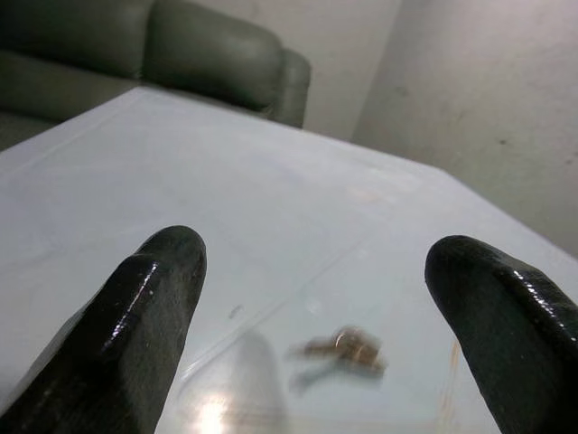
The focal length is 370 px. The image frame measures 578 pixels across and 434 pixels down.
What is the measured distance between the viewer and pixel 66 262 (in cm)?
19.8

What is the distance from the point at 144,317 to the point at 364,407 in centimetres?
14.2

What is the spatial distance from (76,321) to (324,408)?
5.29 inches

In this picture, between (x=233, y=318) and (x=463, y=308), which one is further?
(x=233, y=318)

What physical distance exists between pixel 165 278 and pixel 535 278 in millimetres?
72

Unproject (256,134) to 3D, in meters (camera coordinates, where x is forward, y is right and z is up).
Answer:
(0.696, -0.069, 0.157)

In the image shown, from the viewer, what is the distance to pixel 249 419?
148 mm

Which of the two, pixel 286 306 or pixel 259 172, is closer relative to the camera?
pixel 286 306

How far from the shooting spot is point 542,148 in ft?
3.07

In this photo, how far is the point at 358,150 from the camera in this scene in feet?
2.58

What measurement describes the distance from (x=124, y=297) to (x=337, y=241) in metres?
0.28

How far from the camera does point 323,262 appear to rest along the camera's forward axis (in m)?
0.29

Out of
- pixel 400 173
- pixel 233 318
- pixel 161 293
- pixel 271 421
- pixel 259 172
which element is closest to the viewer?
pixel 161 293

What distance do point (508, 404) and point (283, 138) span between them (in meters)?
0.68

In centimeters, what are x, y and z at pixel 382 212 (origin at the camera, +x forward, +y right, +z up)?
(46.1, 11.3, 0.5)

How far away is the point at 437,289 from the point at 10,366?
0.15 m

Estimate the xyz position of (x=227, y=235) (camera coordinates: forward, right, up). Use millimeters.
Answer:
(283, -51, -15)

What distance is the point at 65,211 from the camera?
244mm

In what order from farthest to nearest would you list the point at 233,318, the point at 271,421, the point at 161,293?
1. the point at 233,318
2. the point at 271,421
3. the point at 161,293

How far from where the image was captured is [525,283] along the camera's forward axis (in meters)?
0.07

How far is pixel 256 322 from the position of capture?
0.20m

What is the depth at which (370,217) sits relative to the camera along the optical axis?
0.43m

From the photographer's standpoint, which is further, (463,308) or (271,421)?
(271,421)
